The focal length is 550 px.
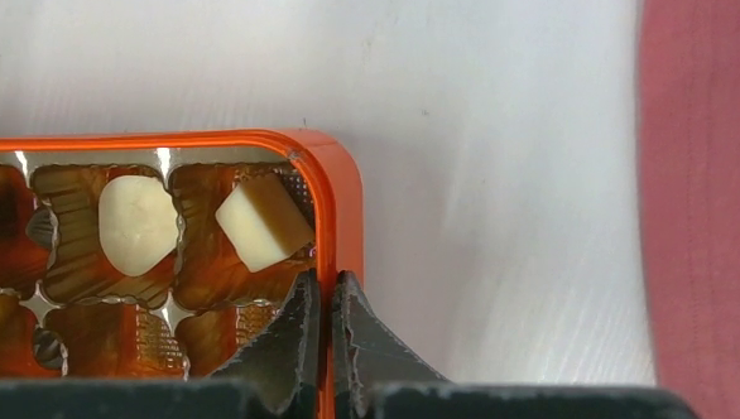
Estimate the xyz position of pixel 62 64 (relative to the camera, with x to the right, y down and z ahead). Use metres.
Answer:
(-0.123, -0.058, 0.211)

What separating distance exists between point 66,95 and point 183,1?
61 mm

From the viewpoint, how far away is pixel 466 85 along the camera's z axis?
0.197 m

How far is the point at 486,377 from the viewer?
0.674 ft

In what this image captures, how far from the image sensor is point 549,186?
0.649ft

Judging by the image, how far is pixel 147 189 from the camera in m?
0.167

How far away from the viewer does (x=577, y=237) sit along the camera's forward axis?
199mm

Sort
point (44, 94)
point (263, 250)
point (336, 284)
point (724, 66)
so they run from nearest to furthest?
point (336, 284) < point (263, 250) < point (724, 66) < point (44, 94)

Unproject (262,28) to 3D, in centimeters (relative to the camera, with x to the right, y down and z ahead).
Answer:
(-4.0, -6.7, 20.2)

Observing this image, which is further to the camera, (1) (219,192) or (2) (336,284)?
(1) (219,192)

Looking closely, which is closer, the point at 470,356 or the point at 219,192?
the point at 219,192

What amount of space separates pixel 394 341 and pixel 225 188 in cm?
9.4

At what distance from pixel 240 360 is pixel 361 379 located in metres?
0.021

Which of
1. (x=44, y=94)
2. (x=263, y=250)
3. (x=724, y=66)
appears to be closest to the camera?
(x=263, y=250)

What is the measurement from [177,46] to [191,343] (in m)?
0.113

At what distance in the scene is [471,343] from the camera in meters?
0.205

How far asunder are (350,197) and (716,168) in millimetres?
125

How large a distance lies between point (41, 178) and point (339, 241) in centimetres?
9.7

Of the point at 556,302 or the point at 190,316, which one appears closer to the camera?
the point at 190,316

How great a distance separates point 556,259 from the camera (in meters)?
0.200

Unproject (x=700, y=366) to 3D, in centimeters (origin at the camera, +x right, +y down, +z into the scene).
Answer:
(11.5, 5.5, 19.6)

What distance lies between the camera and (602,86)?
7.62 inches

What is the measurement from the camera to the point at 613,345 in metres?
0.200
